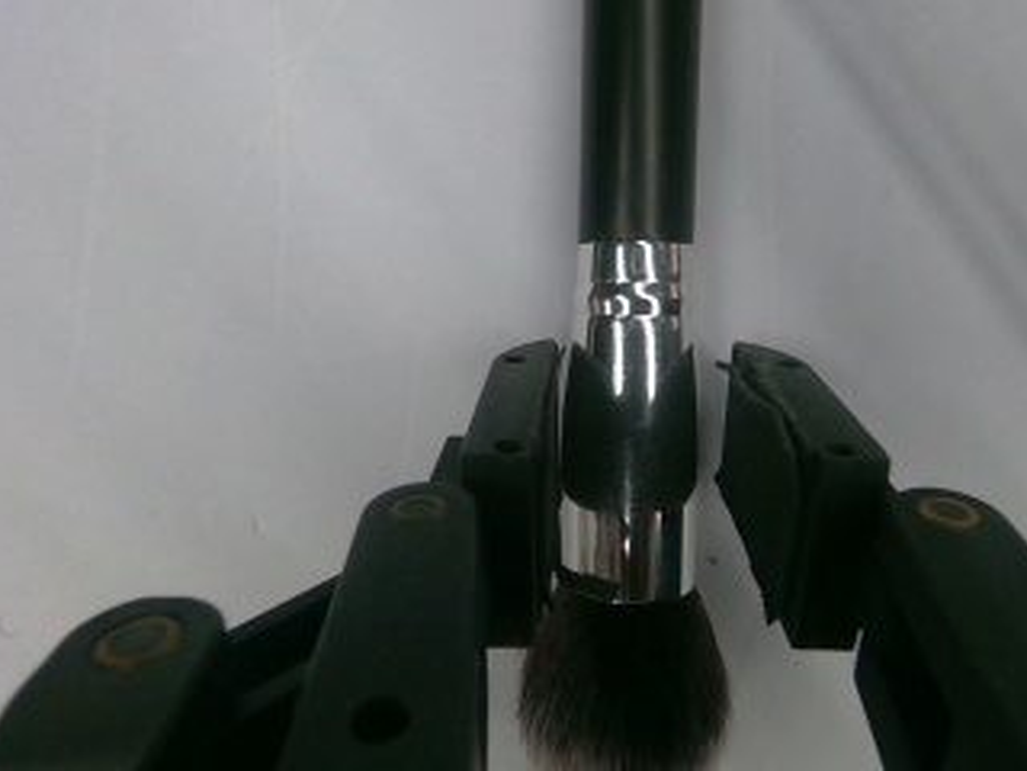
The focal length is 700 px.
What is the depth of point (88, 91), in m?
0.107
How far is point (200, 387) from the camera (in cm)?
11.4
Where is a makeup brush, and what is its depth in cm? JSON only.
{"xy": [627, 676], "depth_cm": 8.6}
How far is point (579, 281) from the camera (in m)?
0.088
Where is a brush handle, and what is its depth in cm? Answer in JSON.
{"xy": [640, 65], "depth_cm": 8.0}
